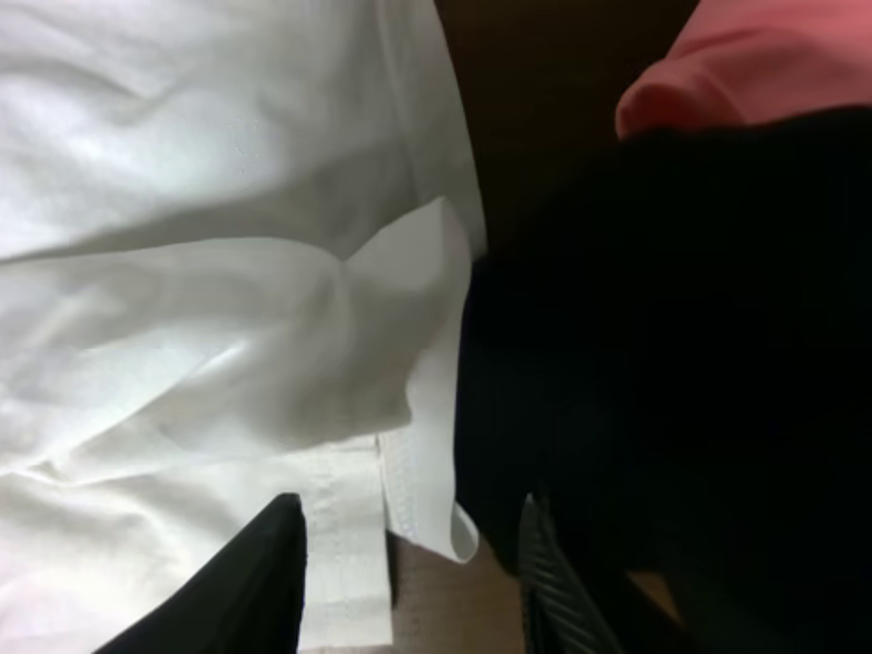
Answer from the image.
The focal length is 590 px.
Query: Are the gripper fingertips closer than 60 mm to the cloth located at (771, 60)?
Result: no
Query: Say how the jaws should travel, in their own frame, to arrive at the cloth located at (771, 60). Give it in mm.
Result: right by 88 mm; up by 70 mm; forward by 87 mm
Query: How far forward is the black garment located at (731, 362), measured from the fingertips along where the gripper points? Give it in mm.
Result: 42 mm
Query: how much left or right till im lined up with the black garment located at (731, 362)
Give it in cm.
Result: right by 7.0 cm
